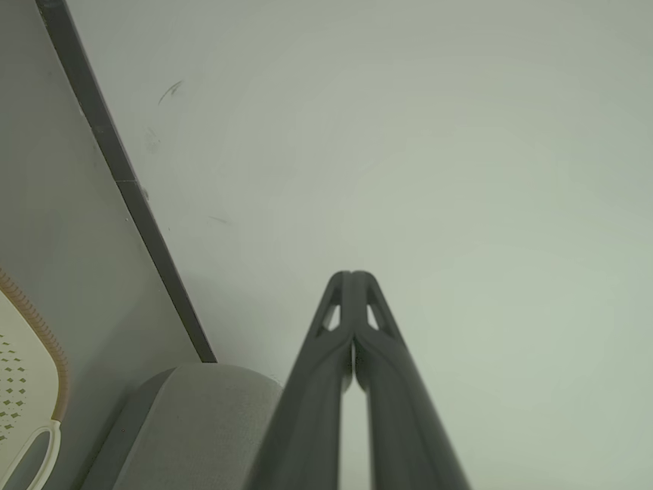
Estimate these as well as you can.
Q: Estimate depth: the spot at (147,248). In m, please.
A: Roughly 0.893 metres from the viewpoint.
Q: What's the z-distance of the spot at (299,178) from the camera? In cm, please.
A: About 73.7 centimetres from the camera.
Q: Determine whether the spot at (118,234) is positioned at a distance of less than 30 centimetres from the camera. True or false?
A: false
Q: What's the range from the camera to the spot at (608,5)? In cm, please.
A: 50.0 centimetres or so.
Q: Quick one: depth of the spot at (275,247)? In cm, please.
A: About 84.0 centimetres from the camera.
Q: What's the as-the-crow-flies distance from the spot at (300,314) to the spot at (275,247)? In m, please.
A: Estimated: 0.209 metres.
